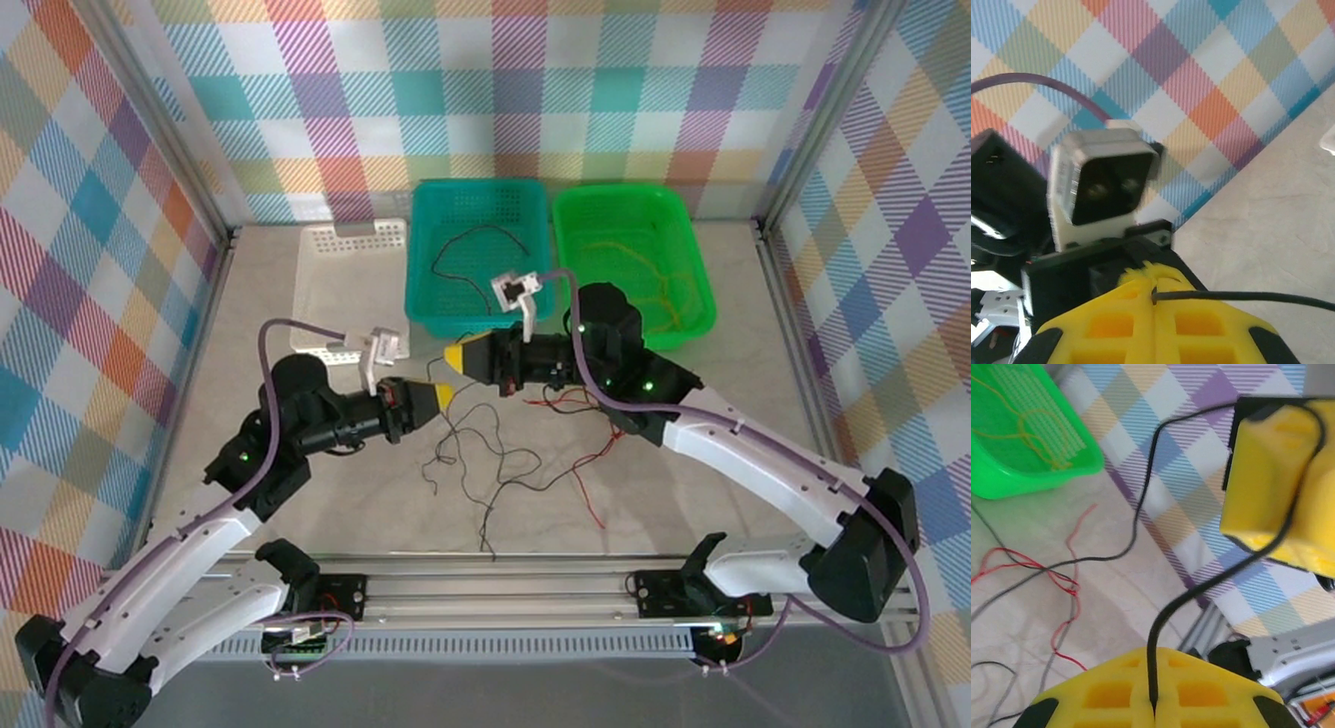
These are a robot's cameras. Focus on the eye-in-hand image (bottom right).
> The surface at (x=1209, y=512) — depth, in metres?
about 0.765 m
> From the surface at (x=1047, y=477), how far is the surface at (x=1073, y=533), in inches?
about 5.8 in
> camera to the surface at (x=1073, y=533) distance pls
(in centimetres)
about 54.8 cm
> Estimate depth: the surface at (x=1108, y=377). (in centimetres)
about 78.7 cm
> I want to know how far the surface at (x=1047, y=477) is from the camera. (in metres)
about 0.420 m
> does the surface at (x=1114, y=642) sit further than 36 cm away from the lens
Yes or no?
yes
